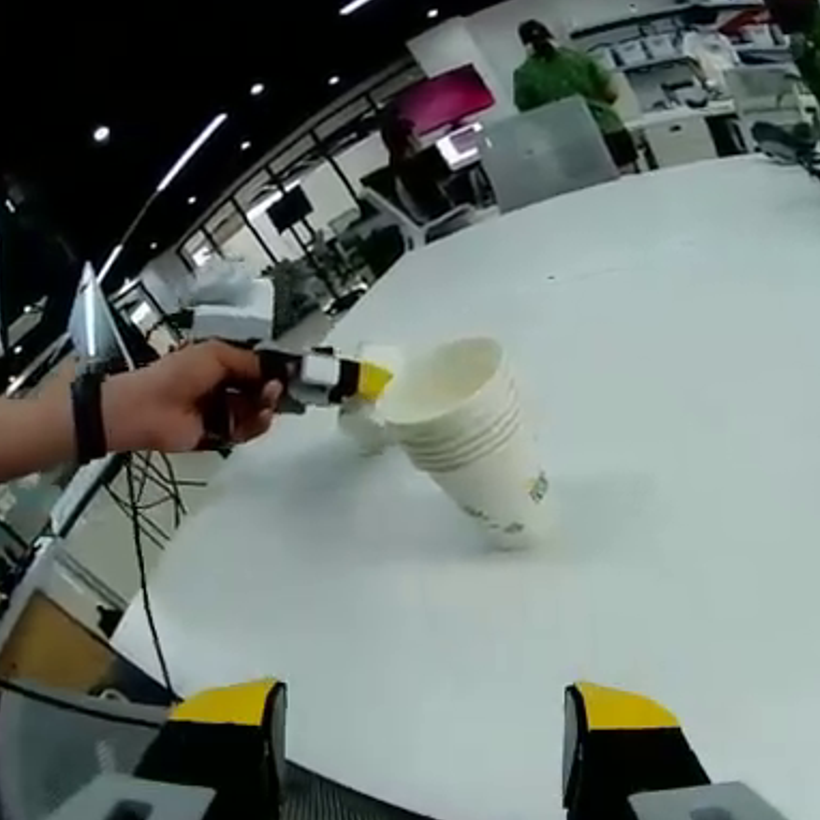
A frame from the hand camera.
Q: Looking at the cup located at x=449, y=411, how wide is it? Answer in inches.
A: 2.4 inches
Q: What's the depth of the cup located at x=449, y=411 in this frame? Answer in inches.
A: 8.0 inches
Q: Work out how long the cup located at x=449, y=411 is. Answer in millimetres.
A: 125 millimetres
